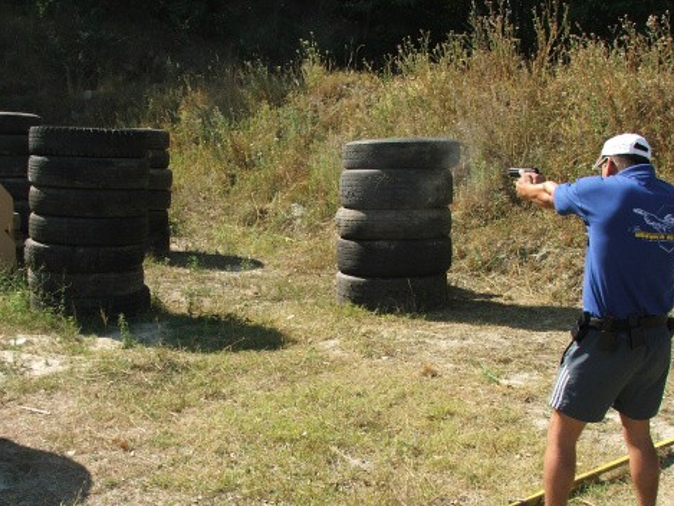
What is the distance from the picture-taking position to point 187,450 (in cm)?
497

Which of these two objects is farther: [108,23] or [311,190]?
[108,23]

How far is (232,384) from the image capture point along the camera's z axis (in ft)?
20.1

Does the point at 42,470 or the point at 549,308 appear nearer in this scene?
the point at 42,470

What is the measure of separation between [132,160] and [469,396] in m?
3.61

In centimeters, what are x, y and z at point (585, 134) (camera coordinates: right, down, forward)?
(290, -138, 1048)

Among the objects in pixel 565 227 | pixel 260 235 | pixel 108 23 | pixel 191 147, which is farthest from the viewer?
pixel 108 23

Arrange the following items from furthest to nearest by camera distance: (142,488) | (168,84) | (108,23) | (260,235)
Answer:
(108,23) → (168,84) → (260,235) → (142,488)

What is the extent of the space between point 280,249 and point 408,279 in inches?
144

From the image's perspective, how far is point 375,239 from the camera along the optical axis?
8.29m

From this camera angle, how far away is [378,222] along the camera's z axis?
8.25 m

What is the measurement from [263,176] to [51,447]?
9220mm

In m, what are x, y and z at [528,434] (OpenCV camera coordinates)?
(1.14, 1.09, 5.33)

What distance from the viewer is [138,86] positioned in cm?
1940

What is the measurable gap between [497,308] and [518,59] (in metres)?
4.92

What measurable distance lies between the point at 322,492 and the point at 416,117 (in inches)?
351

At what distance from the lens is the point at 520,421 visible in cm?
558

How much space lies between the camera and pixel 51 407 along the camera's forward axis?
565cm

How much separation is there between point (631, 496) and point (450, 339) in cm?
303

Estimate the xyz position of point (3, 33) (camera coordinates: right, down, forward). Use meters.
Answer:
(-8.14, -5.35, 21.43)

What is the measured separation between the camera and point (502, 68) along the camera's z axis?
12.2 m

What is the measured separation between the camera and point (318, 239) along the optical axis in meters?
11.8

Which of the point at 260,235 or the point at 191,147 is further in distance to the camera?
the point at 191,147
